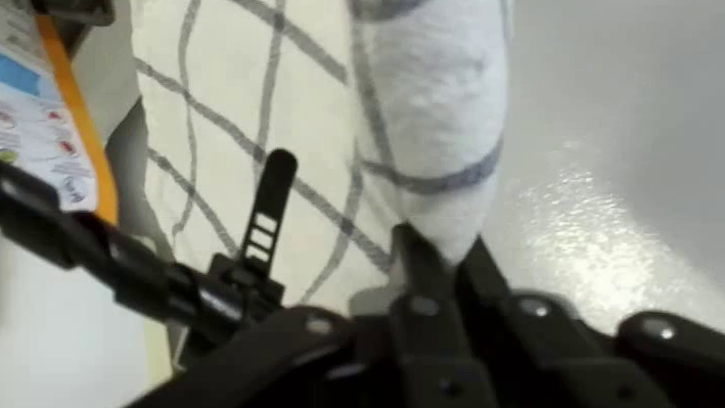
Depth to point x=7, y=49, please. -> 41.3cm
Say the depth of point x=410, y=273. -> 14.6cm
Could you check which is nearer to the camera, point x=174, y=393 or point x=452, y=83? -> Point x=174, y=393
